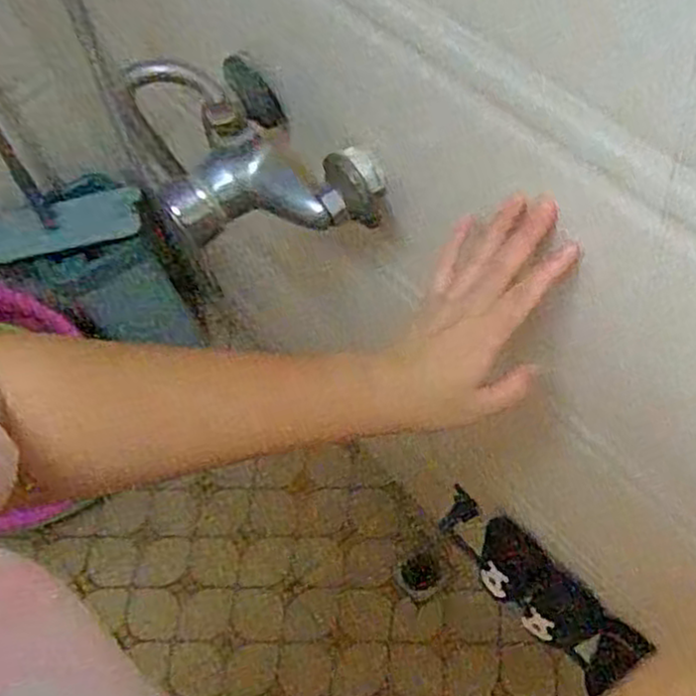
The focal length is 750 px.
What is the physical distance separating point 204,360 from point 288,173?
0.202m

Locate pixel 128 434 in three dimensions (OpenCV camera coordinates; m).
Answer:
(-0.121, 0.052, 0.454)

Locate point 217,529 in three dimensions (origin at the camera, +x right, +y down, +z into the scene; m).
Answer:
(-0.077, 0.113, 0.473)

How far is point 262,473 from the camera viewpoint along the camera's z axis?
0.479m

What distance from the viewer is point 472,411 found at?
47.6 centimetres

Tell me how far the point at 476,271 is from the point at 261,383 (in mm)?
149

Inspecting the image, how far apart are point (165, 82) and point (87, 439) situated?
270 mm

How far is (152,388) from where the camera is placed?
46.0 cm

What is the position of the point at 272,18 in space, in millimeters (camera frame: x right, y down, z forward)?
(-49, -240, 608)

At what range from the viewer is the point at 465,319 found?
467 mm

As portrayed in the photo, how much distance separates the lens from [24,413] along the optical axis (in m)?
0.432

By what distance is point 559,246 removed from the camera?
0.432m

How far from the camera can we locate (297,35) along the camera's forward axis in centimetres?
62.2

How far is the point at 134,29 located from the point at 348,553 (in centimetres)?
42.7

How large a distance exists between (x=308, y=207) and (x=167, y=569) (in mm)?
293

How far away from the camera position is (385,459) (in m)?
0.492

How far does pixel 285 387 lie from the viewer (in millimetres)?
478

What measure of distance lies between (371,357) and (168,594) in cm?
18.2
